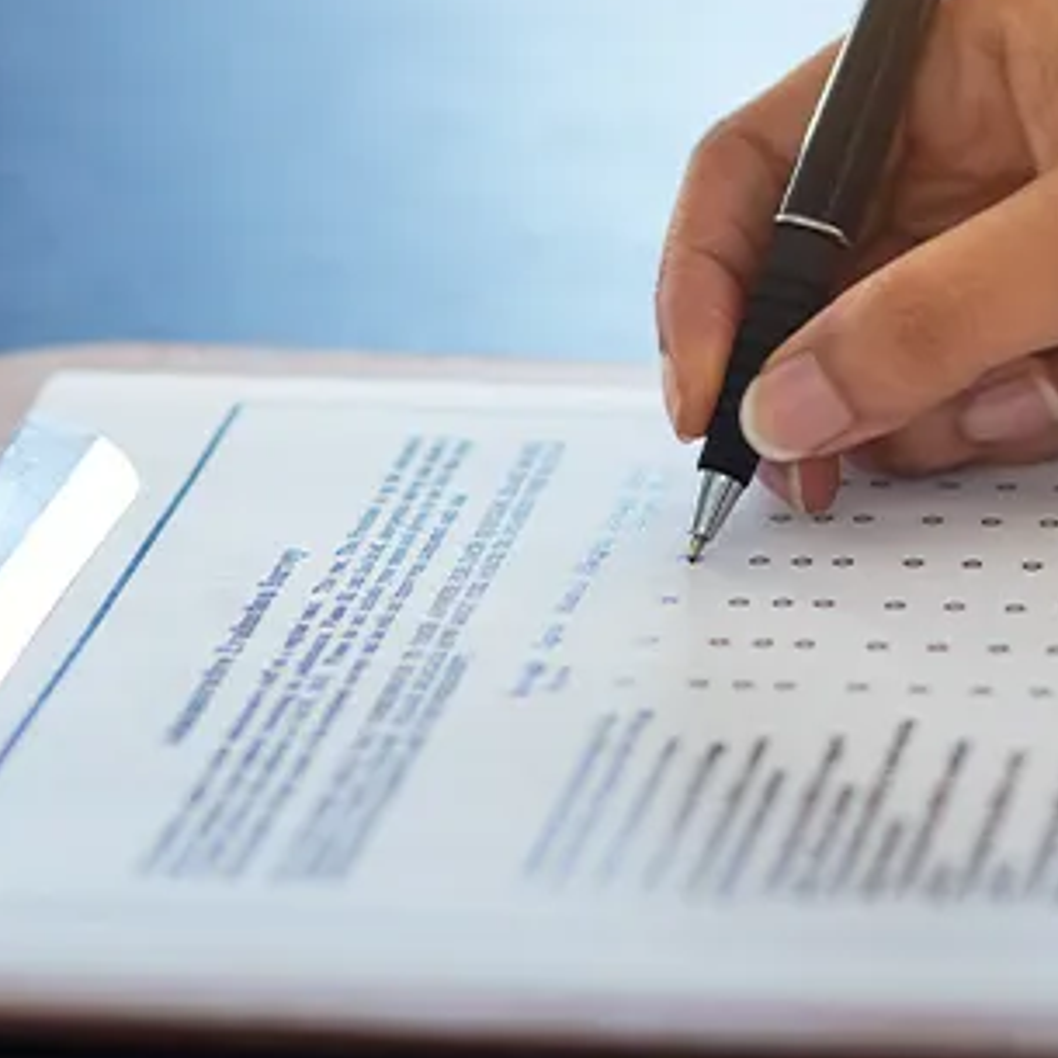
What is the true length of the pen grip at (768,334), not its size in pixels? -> 0.034 m
